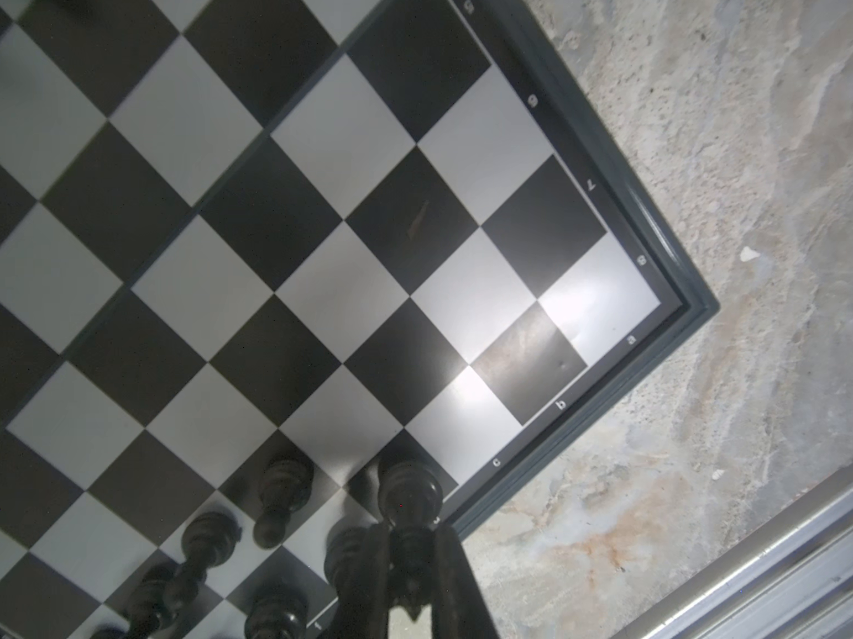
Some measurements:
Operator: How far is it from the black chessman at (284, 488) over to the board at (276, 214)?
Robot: 7.4 centimeters
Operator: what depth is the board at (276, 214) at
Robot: 10.2 centimeters
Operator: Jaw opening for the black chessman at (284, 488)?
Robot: 1.2 centimeters
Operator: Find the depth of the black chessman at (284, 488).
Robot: 11.0 centimeters
